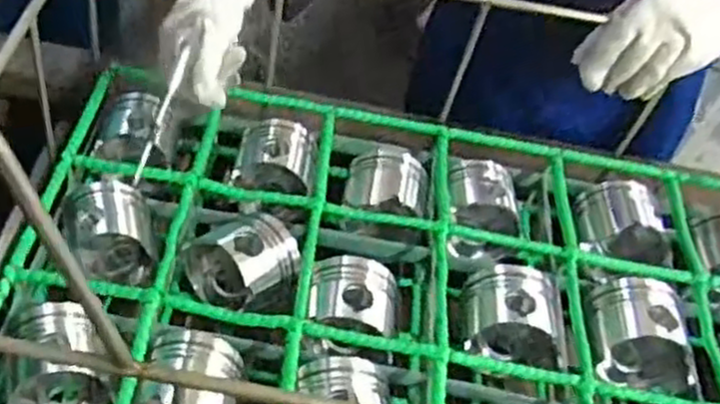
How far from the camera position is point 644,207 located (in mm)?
891

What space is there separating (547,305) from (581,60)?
25.5cm

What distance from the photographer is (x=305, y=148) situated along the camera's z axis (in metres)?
0.850

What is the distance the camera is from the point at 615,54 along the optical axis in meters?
0.794

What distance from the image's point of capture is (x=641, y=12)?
0.778 m

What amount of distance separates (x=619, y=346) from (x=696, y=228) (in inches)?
8.48

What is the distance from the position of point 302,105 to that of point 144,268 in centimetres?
27.1

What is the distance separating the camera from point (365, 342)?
66.2cm

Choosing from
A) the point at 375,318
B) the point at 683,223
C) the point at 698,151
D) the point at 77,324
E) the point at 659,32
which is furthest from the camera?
the point at 698,151

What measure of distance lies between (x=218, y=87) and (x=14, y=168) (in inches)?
17.68

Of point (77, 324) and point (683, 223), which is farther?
point (683, 223)

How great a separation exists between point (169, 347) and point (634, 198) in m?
0.561

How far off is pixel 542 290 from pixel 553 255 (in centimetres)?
5.8

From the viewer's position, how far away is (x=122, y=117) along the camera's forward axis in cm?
81.0

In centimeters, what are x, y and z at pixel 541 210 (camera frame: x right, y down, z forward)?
(20.5, 1.5, 92.0)

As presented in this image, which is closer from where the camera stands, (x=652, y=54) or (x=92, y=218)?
(x=92, y=218)

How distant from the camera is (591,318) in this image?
78.2cm

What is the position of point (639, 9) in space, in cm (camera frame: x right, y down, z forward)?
(25.6, -17.7, 77.9)

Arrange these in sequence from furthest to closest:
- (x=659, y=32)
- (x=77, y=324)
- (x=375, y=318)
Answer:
1. (x=659, y=32)
2. (x=375, y=318)
3. (x=77, y=324)

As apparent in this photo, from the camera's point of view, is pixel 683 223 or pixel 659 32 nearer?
pixel 659 32

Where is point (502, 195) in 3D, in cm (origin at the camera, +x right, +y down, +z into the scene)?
(14.9, -0.4, 85.0)

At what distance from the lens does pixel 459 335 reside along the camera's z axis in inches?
28.93

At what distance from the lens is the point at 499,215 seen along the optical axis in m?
0.843
